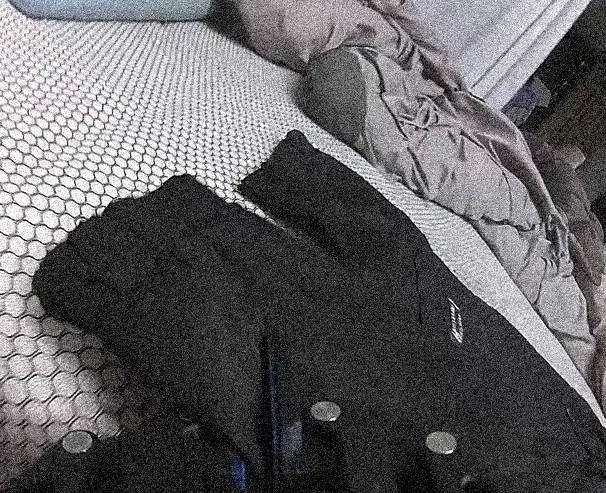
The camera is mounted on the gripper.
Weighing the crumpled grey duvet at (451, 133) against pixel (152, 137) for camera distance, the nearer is pixel (152, 137).
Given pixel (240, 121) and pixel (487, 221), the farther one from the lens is pixel (487, 221).
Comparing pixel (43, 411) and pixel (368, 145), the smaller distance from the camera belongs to pixel (43, 411).
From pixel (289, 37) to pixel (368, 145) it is 0.255 meters.
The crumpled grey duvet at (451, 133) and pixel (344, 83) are 0.338 meters apart.
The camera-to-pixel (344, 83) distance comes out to 0.584 meters.
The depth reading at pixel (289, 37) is 0.615 meters.
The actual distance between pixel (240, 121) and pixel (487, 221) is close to 0.673 meters.
